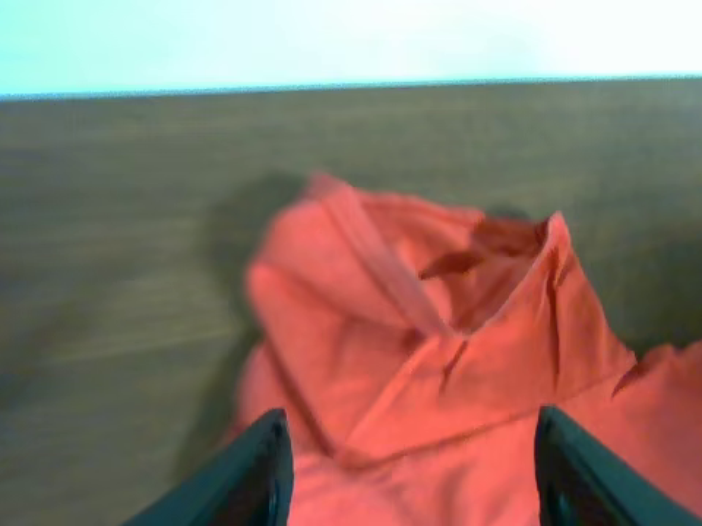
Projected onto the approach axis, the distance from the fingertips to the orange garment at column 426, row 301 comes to twelve centimetres.
